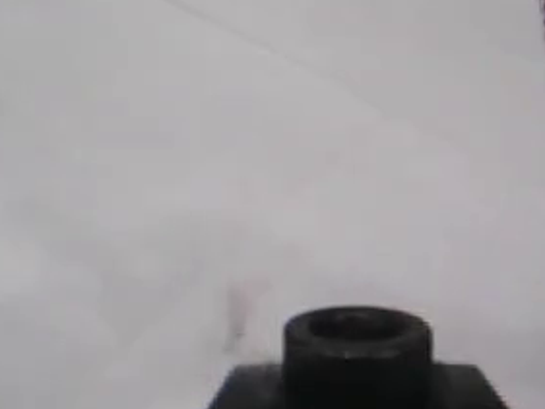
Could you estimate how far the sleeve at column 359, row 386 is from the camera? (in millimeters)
Approx. 102 millimeters

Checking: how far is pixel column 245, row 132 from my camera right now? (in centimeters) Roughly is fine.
Approx. 72 centimeters

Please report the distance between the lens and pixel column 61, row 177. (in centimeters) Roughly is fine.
Approx. 61 centimeters

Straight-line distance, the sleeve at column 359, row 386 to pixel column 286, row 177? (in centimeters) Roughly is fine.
Approx. 58 centimeters

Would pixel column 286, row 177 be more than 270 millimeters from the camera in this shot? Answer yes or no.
Yes

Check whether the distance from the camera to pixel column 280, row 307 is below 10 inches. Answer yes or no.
No

